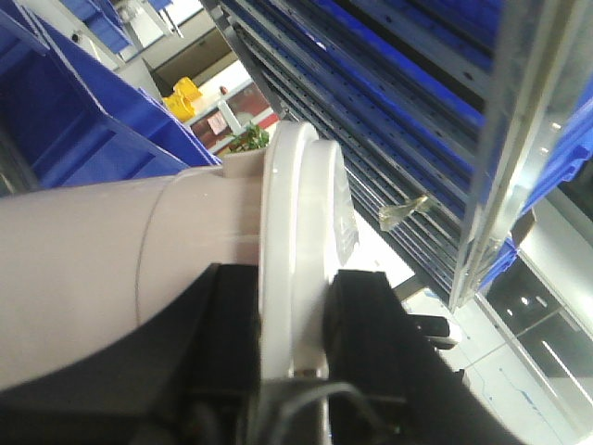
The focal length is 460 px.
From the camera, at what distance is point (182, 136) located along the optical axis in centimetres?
118.3

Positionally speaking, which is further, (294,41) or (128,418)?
(294,41)

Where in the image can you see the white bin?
(84, 269)

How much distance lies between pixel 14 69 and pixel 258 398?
0.783 metres

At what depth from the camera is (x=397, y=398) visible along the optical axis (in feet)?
0.235

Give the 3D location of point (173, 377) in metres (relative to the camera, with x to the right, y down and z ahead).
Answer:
(-0.017, 0.027, 0.069)

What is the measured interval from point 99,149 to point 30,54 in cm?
19.4

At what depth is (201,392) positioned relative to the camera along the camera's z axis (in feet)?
0.241

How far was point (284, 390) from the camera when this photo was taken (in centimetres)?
9.8

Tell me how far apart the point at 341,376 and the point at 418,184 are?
85.0 centimetres

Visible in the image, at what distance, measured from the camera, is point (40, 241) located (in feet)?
0.489

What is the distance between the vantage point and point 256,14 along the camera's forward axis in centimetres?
96.1

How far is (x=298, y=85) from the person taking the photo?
3.863ft

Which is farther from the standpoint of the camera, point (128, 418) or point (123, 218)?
point (123, 218)

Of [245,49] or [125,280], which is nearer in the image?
[125,280]

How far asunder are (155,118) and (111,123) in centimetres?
54.9

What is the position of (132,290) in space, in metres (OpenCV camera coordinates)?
(-0.045, 0.027, 0.136)

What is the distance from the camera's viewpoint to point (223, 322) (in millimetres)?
91
